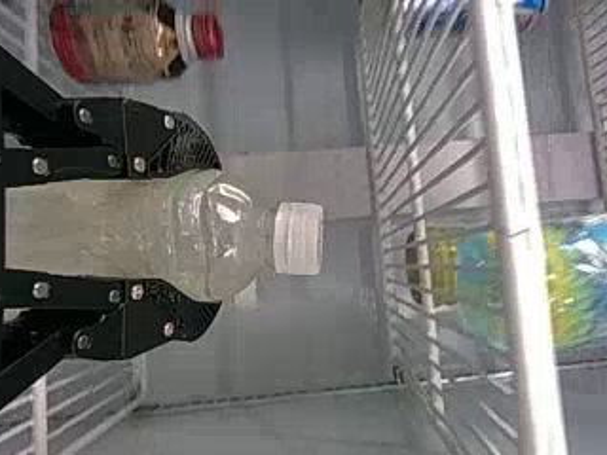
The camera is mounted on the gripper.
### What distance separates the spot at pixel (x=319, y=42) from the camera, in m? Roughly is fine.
about 0.51 metres

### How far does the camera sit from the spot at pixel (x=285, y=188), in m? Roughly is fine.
about 0.48 metres

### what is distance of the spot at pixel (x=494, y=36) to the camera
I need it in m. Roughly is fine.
about 0.14 metres

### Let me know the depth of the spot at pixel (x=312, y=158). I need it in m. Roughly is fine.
about 0.49 metres

